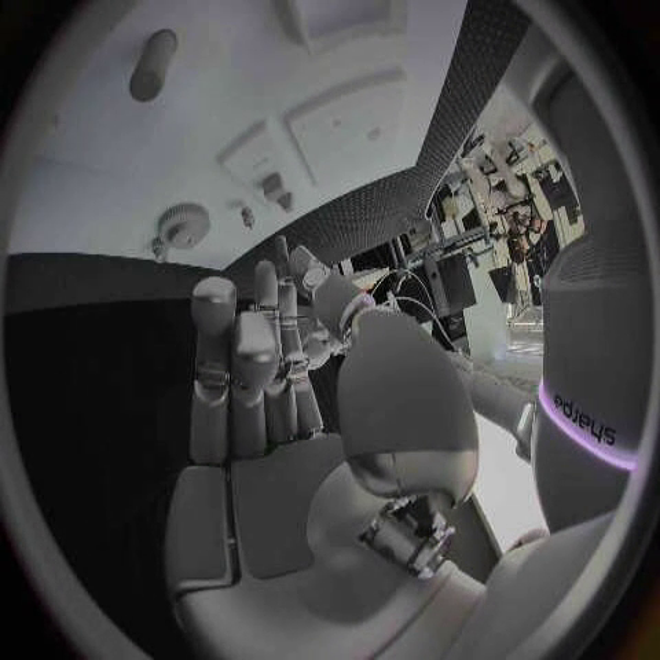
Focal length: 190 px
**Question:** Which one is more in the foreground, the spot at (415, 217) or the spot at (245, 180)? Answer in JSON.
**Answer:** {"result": "spot at (245, 180)"}

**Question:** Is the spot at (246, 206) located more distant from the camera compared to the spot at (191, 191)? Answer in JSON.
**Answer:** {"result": true}

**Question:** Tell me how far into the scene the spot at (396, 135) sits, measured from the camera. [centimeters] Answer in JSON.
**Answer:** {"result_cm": 16.2}

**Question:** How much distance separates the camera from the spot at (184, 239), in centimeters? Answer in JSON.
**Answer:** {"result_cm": 16.4}

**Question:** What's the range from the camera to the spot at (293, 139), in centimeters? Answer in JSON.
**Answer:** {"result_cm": 13.7}

